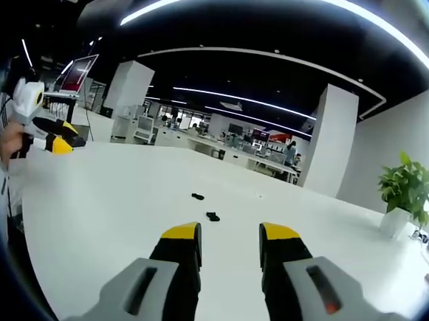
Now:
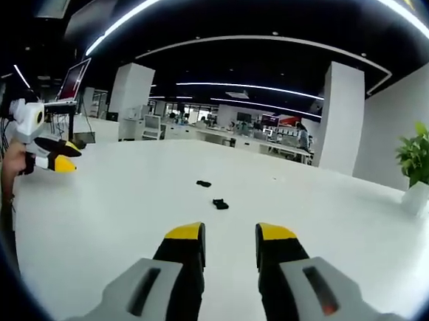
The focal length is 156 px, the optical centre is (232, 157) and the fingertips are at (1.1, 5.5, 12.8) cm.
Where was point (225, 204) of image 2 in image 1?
[217, 217]
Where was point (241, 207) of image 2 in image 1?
[233, 220]
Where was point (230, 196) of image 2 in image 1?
[221, 210]
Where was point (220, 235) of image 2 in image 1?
[214, 242]
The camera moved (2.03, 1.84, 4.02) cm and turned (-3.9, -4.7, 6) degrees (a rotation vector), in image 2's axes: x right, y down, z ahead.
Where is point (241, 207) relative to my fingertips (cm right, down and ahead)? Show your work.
Same point in image 1: (233, 220)
Lens distortion: too large to triangulate
Depth ≈ 27.0 cm
Right of the camera ≈ 1.6 cm
Down from the camera ≈ 9.0 cm
Offset = (right, down, depth) - fingertips = (1.6, 9.0, 27.0) - (1.1, 5.5, 12.8) = (0.5, 3.5, 14.2) cm
Between the fingers? no
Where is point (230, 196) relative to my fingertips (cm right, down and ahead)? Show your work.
Same point in image 1: (221, 210)
Lens distortion: small
With the camera's turn undone = (221, 210) rotated by (3.9, 4.7, -6) degrees = (239, 199)
Shift in x = 239 - 230 = 9 px, too small to triangulate
Depth ≈ 31.0 cm
Right of the camera ≈ -0.6 cm
Down from the camera ≈ 7.9 cm
Offset = (right, down, depth) - fingertips = (-0.6, 7.9, 31.0) - (1.1, 5.5, 12.8) = (-1.7, 2.4, 18.2) cm
Between the fingers? no
